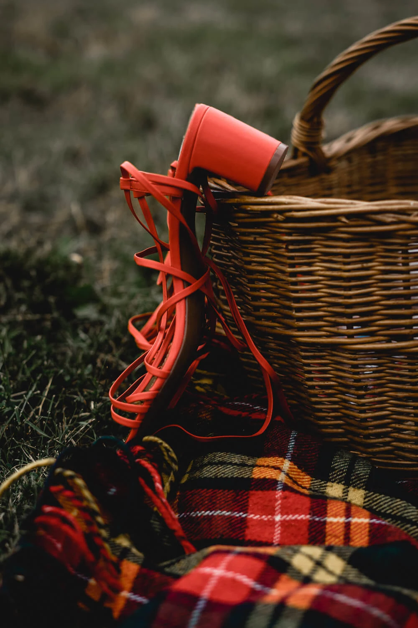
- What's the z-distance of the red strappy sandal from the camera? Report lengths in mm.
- approximately 471 mm
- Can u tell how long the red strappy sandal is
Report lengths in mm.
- approximately 230 mm
